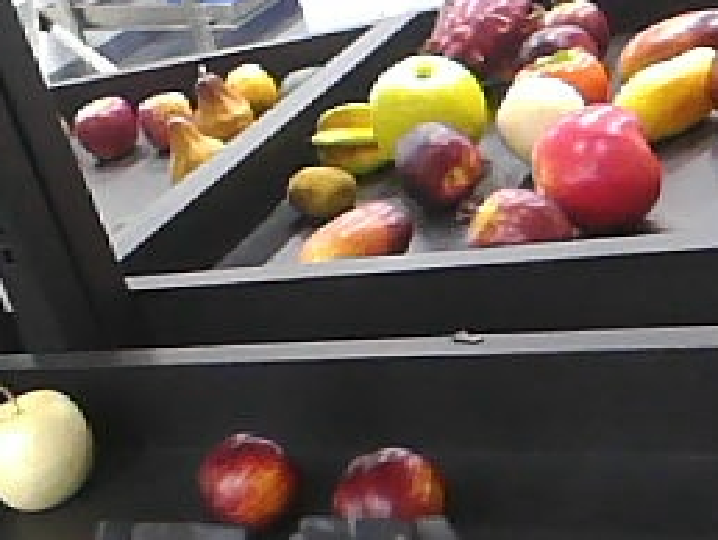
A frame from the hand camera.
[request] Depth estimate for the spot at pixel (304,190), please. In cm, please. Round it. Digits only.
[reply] 128
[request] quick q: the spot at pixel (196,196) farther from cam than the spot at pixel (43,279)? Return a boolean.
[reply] true
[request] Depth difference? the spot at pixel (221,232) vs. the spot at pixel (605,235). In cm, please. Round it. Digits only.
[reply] 23
